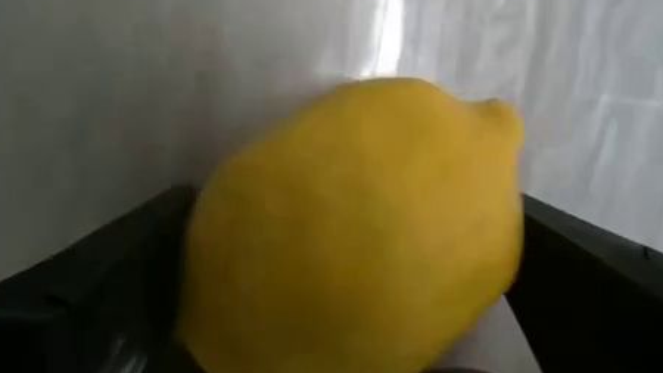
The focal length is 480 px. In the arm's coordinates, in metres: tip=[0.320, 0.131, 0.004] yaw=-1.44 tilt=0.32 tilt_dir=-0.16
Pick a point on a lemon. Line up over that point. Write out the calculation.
Lemon: at (355, 233)
Going straight down, the gripper lands at: (337, 207)
Gap right in the picture ~ -0.005 m (measured in the arm's xy plane; from this camera angle, the point appears right of the landing spot)
Gap up in the picture ~ 0.005 m (measured in the arm's xy plane; from this camera angle, the point appears below the landing spot)
Picture right, in the arm's axes = (cos(yaw), sin(yaw)) = (cos(-1.44), sin(-1.44)) = (0.130, -0.991)
Picture up, in the arm's axes = (-sin(yaw), cos(yaw)) = (0.991, 0.130)
Move = gap right * picture right + gap up * picture up = -0.005 * (0.130, -0.991) + 0.005 * (0.991, 0.130) = (0.004, 0.006) m
Target = tip + move = (0.320, 0.131) + (0.004, 0.006) = (0.324, 0.137) m
Distance to move = sqrt(0.004**2 + 0.006**2) = 0.007 m
Lined up to begin with (within 0.02 m)? 0.007 < 0.02, so yes
